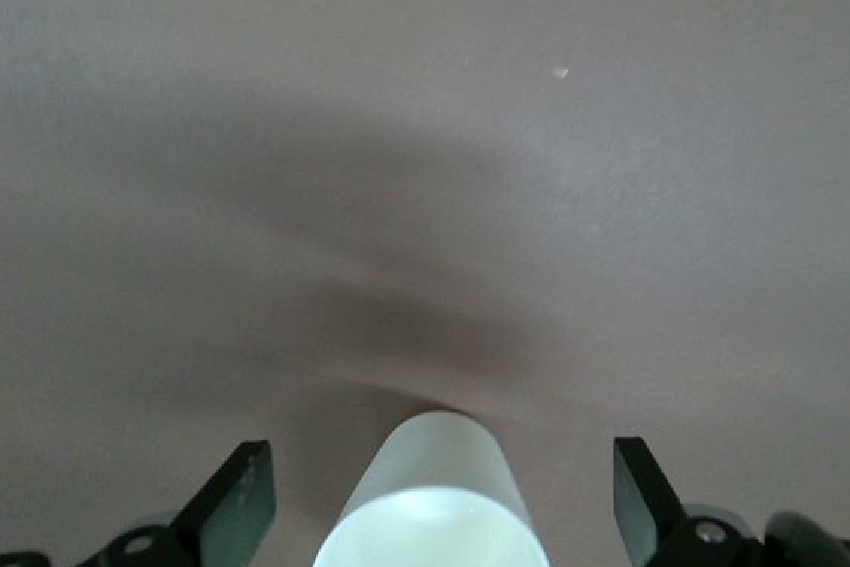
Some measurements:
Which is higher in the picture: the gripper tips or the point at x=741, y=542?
The gripper tips.
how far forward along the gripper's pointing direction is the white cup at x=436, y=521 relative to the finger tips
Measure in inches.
3.3 in.
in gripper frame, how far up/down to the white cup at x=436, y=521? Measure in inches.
Down: 3.0 in.
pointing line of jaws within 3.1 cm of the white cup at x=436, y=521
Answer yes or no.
No.
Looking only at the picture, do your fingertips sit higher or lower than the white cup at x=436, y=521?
Higher.
